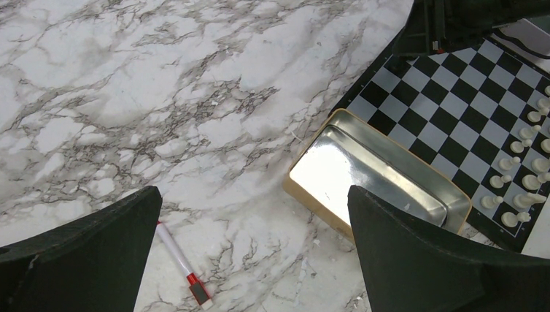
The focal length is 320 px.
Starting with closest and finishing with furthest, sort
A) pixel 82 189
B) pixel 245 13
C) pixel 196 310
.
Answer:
pixel 196 310, pixel 82 189, pixel 245 13

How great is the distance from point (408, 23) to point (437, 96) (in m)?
0.118

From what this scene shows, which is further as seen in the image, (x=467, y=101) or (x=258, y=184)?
(x=467, y=101)

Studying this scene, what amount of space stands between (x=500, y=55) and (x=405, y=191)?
0.277 m

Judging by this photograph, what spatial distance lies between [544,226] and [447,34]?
286 millimetres

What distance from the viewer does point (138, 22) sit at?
46.2 centimetres

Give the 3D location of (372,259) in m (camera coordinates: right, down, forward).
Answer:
(0.036, 0.038, 0.117)

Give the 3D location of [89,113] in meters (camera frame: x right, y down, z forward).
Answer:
(-0.243, -0.055, 0.404)

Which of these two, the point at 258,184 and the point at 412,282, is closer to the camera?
the point at 412,282

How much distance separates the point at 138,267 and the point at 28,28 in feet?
1.621

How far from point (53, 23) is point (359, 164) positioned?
48.0 centimetres

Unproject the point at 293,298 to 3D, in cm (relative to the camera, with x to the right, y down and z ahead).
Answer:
(2.1, 15.8, 35.3)

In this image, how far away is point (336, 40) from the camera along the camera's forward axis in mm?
483

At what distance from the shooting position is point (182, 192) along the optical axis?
0.381 m

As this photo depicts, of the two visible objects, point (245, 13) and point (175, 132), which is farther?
point (245, 13)

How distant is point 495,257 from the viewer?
6.7cm

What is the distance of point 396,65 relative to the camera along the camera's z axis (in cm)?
45.6

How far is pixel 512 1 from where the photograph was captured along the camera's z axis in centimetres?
27.3

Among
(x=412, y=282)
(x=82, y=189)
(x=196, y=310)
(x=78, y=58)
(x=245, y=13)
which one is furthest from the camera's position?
(x=245, y=13)

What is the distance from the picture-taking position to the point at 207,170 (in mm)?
394

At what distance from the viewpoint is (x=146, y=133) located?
403 millimetres

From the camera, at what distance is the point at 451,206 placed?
1.268ft

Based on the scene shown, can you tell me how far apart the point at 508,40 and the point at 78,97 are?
61.4cm
